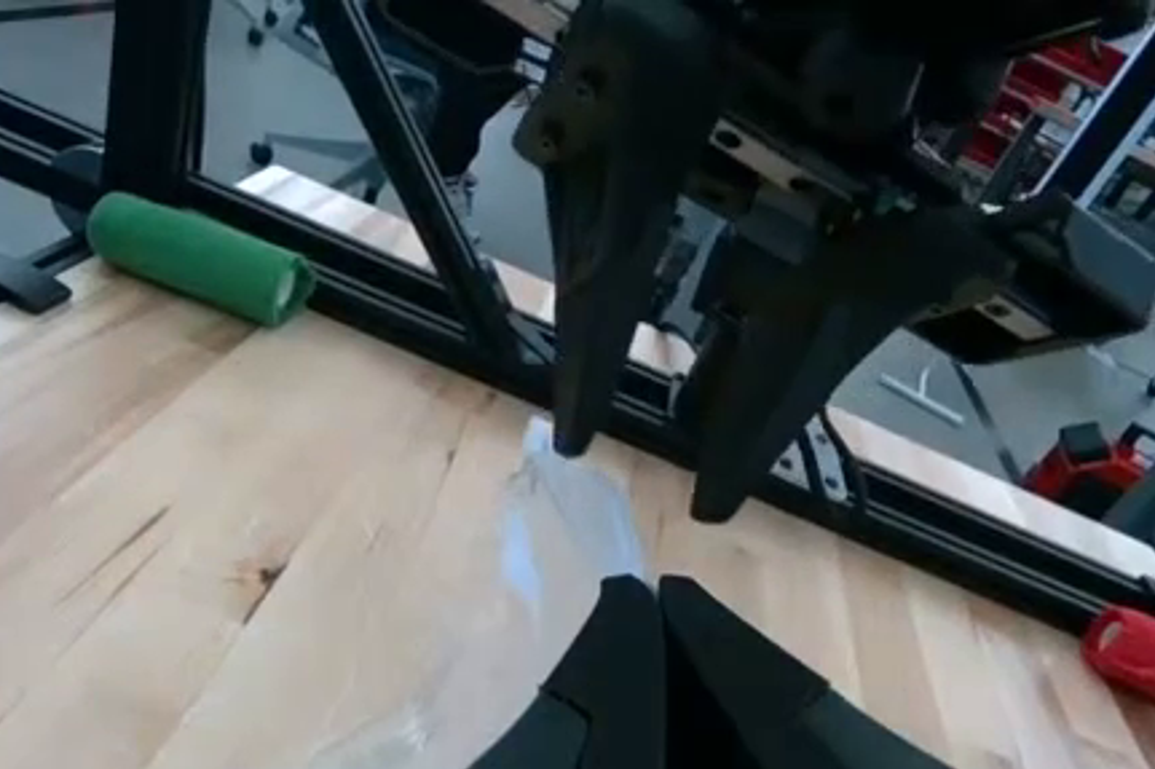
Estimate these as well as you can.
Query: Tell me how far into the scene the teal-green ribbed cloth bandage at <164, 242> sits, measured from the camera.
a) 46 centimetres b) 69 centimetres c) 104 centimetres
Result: a)
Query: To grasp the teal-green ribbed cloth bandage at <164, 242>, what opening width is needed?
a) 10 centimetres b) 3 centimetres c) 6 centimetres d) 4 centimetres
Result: d)
